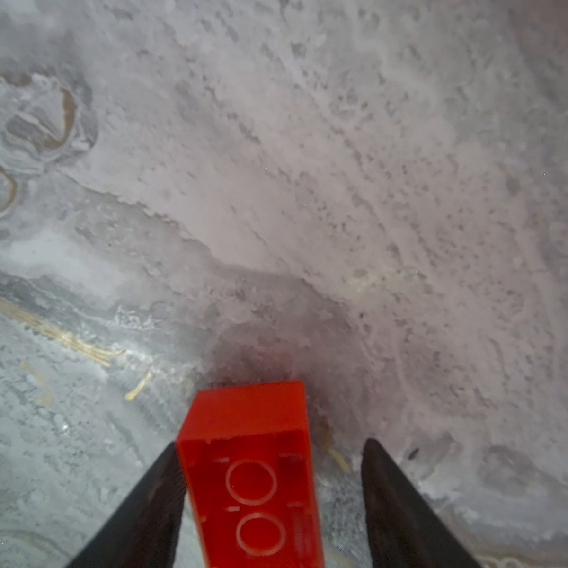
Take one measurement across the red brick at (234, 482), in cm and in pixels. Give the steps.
Actual span ≈ 3.2 cm
Edges: (187, 488), (312, 473)
Apparent span = √((312 - 187)² + (488 - 473)²) = 126 px
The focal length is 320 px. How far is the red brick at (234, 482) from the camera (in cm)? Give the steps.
Distance from the camera = focal length × actual span / apparent span = 320 × 3.2 / 126 = 8.1 cm
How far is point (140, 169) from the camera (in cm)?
8.6
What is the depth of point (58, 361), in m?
0.100
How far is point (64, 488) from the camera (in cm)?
11.2
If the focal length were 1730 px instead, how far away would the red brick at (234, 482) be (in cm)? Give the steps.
Distance from the camera = focal length × actual span / apparent span = 1730 × 3.2 / 126 = 43.9 cm
